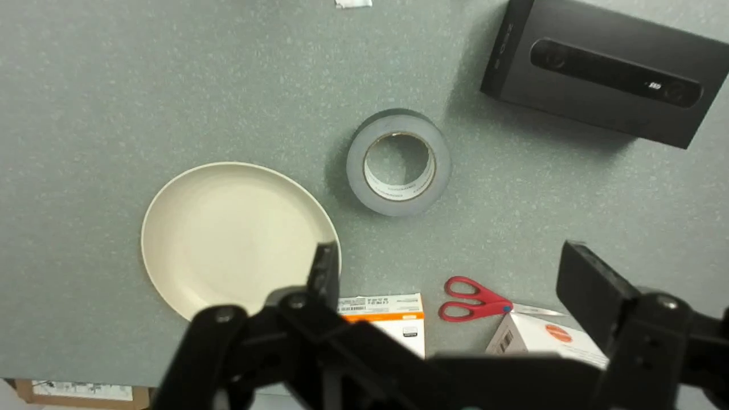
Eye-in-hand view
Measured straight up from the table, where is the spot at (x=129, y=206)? roughly 0 mm
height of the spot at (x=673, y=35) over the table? roughly 82 mm
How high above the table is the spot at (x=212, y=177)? roughly 17 mm
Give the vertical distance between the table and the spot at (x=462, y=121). roughly 0 mm
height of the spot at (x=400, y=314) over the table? roughly 42 mm
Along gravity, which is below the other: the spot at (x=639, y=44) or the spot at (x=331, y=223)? the spot at (x=331, y=223)
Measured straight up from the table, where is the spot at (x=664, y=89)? roughly 82 mm
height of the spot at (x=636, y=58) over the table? roughly 81 mm
